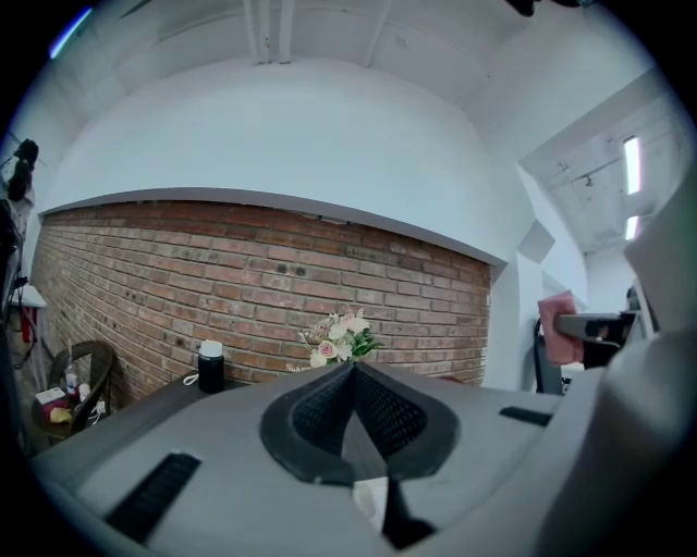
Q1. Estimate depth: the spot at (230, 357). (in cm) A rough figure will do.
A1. 49 centimetres

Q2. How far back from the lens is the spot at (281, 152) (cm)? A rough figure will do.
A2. 51 centimetres

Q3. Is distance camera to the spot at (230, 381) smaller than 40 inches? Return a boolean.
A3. True

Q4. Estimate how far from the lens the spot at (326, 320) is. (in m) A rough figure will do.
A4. 0.41 metres

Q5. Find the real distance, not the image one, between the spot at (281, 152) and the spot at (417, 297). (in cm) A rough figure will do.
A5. 82 centimetres

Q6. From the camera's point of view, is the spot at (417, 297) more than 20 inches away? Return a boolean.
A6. True

